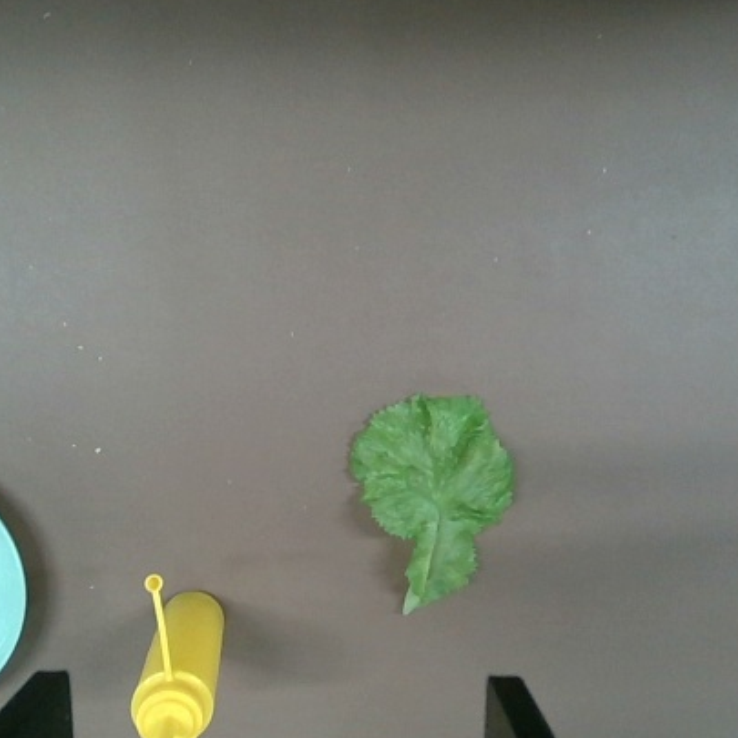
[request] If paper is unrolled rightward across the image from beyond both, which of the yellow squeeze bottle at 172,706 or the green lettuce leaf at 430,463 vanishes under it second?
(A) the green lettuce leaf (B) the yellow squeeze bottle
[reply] A
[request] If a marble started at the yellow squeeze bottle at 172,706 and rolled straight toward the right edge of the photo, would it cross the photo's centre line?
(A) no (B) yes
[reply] B
